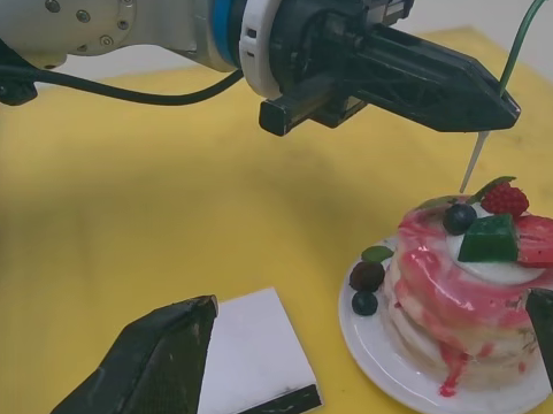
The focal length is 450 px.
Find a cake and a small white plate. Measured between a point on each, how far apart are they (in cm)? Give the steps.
Cake: pixel (470, 254), depth ~ 19.2 cm
Small white plate: pixel (392, 373), depth ~ 22.4 cm
Difference in the image plane ~ 6.5 cm
Depth difference = 22.4 - 19.2 = 3.2 cm
Distance = sqrt(difference in the image plane**2 + depth difference**2) = sqrt(6.5**2 + 3.2**2) = 7.2 cm
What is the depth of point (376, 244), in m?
0.269
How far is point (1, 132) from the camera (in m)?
0.347
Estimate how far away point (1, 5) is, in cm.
18.6
